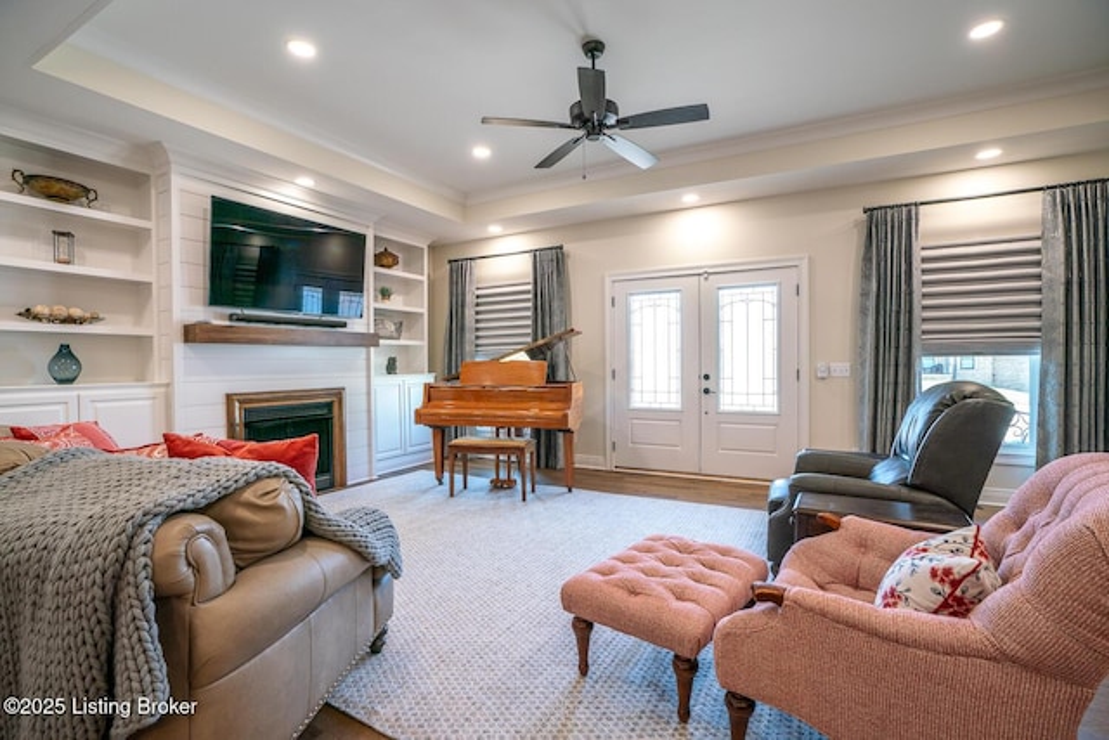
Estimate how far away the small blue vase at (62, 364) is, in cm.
340.2
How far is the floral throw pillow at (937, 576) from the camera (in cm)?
125.1
